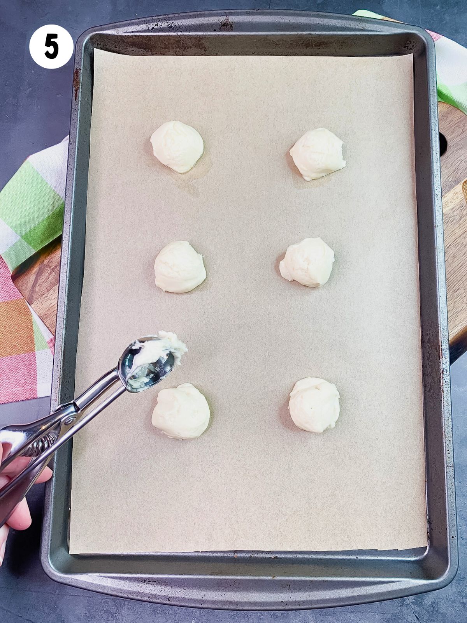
Query: How wide do my fingers need to spread to hold the cookie dough ball at (181, 412)?
Result: 42 mm
Query: length the parchment paper at (253, 308) please
Result: 385 mm
Query: Ignore everything else; how wide is the parchment paper at (253, 308)?
Result: 264 mm
Query: What would a ruler say the metal baking pan rim at (429, 338) is, lengthwise?
Result: 444 mm
Query: Compared to 400 mm, is the metal baking pan rim at (429, 338) wider? True or false?
Result: false
